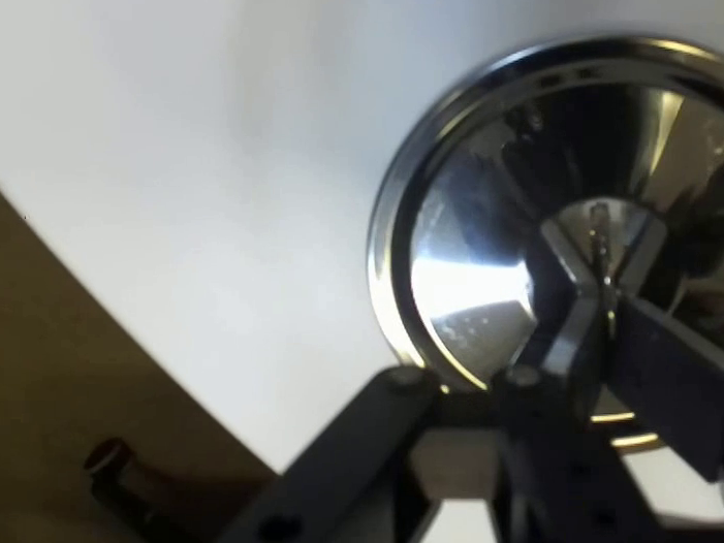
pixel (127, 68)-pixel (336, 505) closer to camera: pixel (336, 505)
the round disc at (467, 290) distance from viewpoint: 16.6 centimetres
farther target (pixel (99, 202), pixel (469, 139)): pixel (99, 202)
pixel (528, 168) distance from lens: 15.2 centimetres
